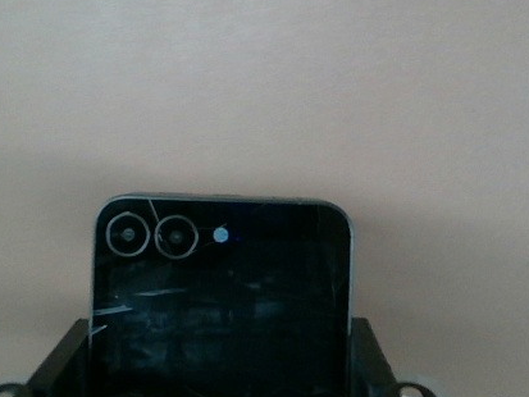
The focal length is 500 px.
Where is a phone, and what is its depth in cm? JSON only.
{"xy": [220, 318], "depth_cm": 14.0}
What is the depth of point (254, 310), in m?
0.14
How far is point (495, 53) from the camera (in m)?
0.23
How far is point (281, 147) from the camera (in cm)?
23.4
